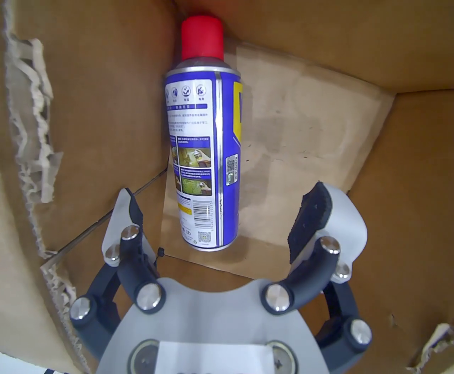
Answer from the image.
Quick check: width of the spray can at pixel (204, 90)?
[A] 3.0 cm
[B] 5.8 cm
B
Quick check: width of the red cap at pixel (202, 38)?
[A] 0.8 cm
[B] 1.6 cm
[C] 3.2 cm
C
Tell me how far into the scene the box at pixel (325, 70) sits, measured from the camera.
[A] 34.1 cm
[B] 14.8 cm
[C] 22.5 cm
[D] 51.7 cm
B
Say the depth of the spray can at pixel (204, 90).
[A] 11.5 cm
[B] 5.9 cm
A
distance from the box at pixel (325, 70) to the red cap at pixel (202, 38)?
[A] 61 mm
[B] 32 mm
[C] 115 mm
C
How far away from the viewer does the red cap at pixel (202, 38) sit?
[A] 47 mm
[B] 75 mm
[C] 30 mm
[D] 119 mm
D
